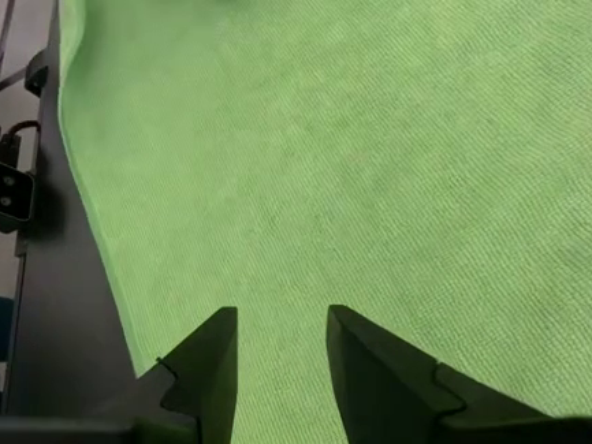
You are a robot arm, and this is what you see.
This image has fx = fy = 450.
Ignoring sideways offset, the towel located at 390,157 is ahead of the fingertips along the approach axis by 0.129 m.
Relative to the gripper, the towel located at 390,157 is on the right.
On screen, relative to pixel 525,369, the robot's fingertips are higher.
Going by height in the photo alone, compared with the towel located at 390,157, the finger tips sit lower.
